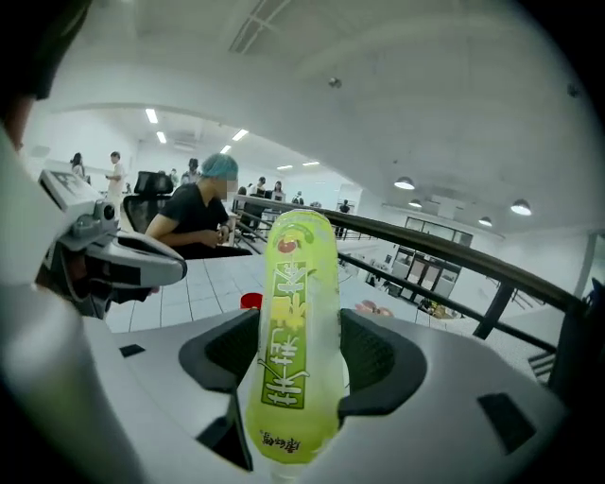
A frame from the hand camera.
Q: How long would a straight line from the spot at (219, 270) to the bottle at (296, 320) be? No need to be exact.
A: Close to 19 inches.
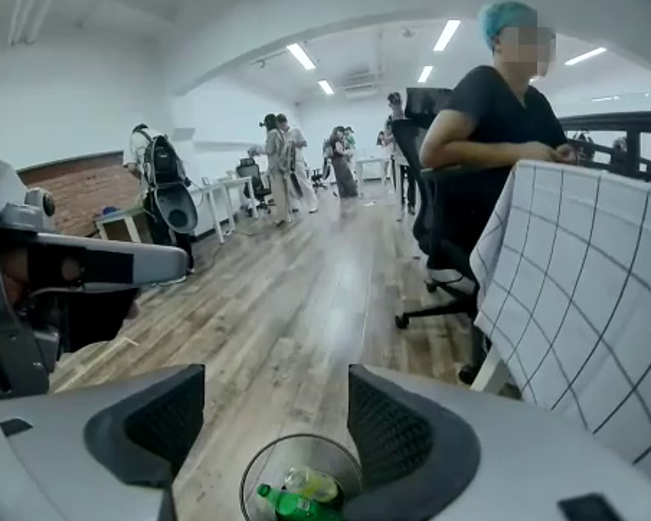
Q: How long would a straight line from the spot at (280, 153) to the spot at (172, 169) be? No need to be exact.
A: Close to 63 inches.
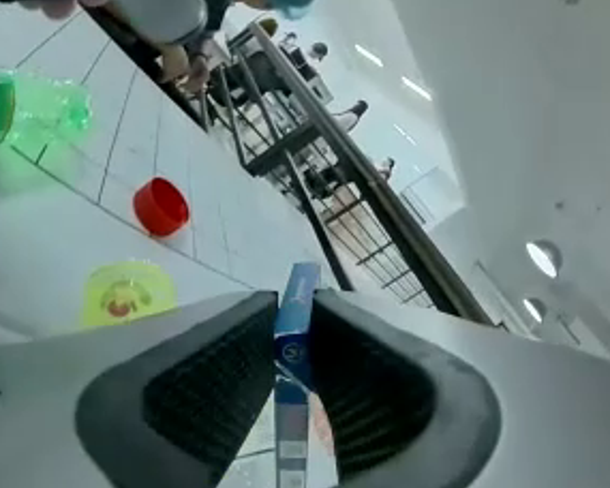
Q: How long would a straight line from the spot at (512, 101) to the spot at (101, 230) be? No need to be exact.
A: Close to 166 inches.
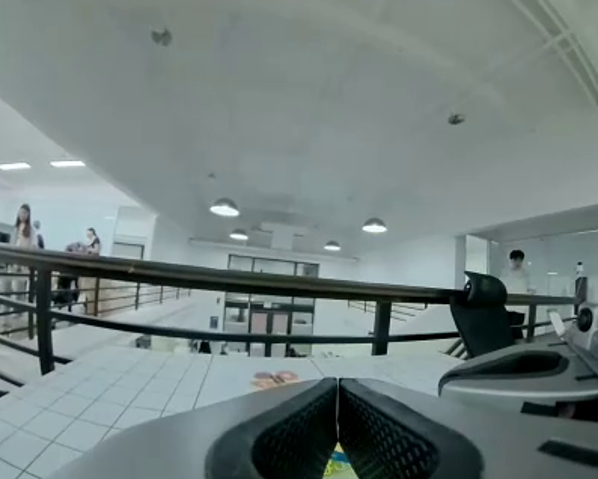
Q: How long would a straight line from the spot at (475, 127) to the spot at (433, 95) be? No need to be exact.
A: Close to 37 inches.
